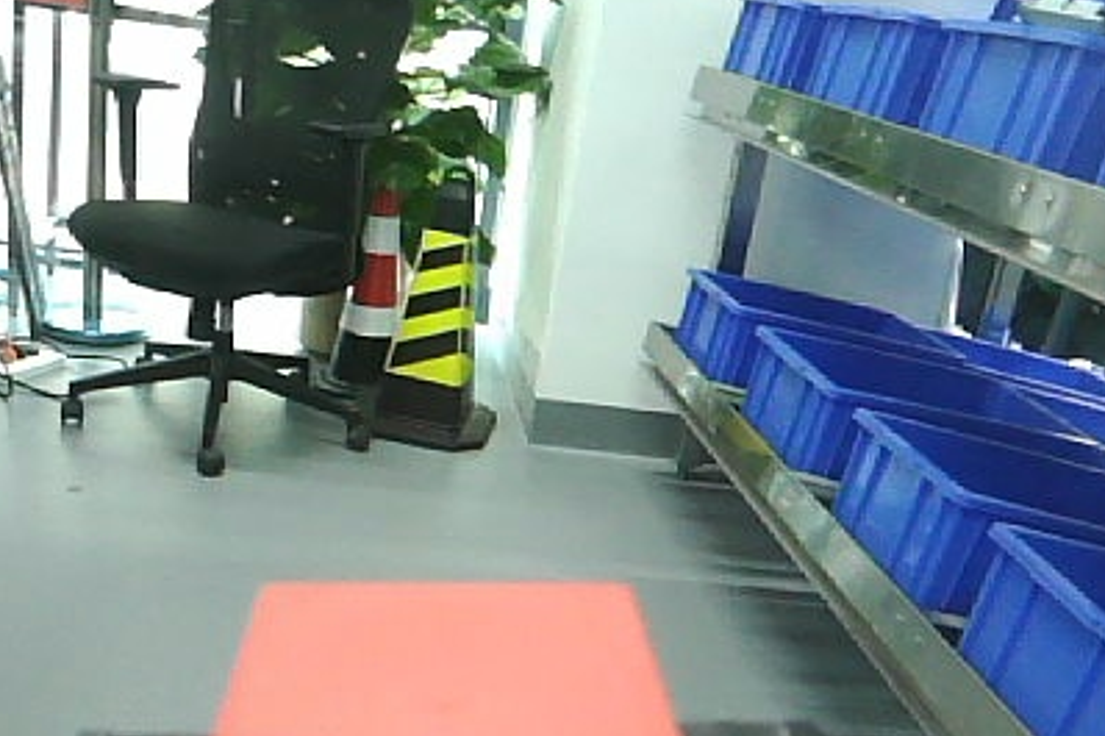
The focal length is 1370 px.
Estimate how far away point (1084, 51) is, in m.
1.531
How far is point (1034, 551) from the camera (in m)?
1.503
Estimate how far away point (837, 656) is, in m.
2.373
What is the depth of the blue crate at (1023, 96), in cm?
152.8
